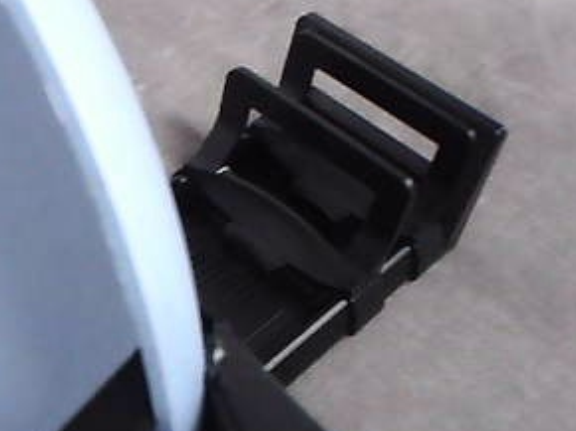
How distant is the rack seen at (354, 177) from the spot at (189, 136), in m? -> ~0.128m.
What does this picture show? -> It shows a black rack with upright frames on a mottled surface, with a pale, curved-edged object close to the camera on the left.
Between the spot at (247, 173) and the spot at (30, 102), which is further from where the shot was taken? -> The spot at (247, 173).
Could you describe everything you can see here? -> A black rack with upright frames that have rectangular openings sits on a mottled, pinkish-grey surface. A large, pale bluish-white object with a curved rim fills the left side, partly covering the rack. Some dark shapes show along the bottom edge.
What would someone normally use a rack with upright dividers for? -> Holding things upright
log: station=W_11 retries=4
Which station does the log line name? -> The log line names station W_11.
